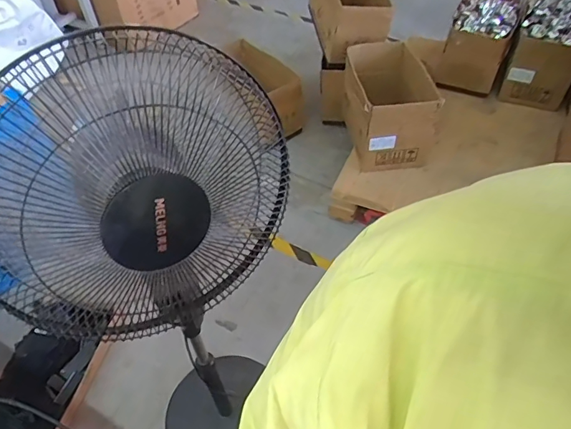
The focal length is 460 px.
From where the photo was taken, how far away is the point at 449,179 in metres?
1.561

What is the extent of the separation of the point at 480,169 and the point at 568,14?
0.855m

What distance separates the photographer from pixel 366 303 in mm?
215

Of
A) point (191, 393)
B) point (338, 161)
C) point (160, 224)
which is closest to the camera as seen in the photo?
point (160, 224)

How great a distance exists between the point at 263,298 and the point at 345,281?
123.9 centimetres

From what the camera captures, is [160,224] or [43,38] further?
[43,38]

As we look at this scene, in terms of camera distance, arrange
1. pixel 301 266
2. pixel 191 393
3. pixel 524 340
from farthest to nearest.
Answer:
pixel 301 266
pixel 191 393
pixel 524 340

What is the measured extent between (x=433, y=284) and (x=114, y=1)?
2.223m

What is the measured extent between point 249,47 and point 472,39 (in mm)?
900

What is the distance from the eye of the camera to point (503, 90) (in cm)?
185.8

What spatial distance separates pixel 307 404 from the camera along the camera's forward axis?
0.241 metres

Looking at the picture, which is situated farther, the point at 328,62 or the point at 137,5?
the point at 137,5

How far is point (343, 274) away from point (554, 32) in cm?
202.1

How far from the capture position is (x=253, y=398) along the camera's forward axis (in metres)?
0.353

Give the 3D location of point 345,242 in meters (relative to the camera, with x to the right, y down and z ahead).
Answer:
(0.206, 0.095, 1.563)

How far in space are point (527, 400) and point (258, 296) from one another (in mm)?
1295

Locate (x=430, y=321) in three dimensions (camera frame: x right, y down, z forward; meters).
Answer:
(0.062, 0.046, 0.197)

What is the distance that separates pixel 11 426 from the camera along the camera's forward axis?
3.322 feet

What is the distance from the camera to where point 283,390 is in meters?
0.259

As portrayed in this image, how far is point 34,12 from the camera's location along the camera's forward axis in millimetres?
1821

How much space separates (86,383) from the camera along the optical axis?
118.9 centimetres

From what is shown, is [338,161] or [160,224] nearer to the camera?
[160,224]

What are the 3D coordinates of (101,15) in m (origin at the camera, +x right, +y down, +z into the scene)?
(-0.846, -0.915, 2.100)
